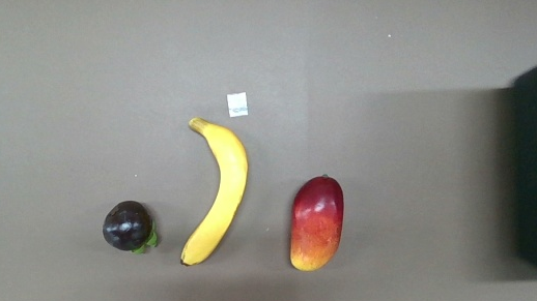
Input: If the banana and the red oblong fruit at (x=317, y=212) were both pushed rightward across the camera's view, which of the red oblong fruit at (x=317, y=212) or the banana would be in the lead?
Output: The red oblong fruit.
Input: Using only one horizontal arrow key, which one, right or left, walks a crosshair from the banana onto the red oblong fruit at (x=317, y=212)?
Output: Right.
